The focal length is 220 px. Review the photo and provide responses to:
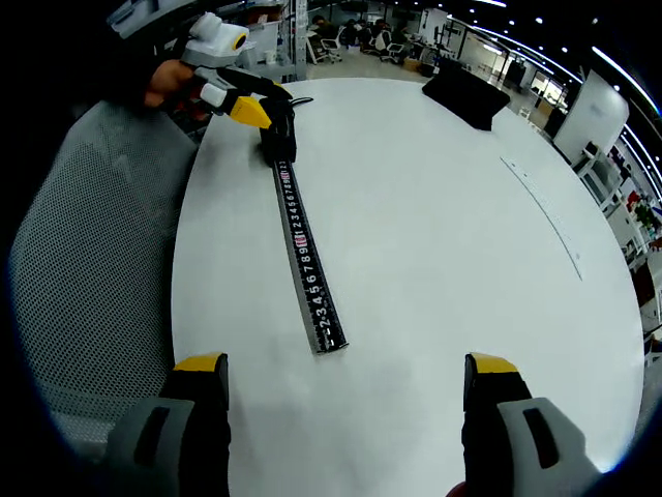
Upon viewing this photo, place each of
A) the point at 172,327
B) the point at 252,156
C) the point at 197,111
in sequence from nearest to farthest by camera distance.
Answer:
the point at 172,327, the point at 197,111, the point at 252,156

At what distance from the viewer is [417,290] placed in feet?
0.642

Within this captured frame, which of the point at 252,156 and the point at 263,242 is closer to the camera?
the point at 263,242

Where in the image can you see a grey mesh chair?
(84, 260)

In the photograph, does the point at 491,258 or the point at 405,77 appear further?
the point at 405,77

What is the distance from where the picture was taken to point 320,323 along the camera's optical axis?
0.168 metres

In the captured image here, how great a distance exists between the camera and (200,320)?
17.0 cm

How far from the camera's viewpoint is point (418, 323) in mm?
180

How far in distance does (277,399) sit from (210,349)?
74 mm

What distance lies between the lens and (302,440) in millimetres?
127

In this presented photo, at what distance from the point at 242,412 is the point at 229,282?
12.2 centimetres

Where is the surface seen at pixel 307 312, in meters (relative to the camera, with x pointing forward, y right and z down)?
(0.179, -0.027, 0.048)

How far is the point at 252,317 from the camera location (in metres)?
0.177

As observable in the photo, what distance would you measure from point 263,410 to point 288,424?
0.023 meters

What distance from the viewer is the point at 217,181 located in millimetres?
259

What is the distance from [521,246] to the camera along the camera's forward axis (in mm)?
229

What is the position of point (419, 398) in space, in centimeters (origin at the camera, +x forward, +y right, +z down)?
(14.7, 6.7, 12.1)

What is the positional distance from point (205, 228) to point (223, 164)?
122 mm
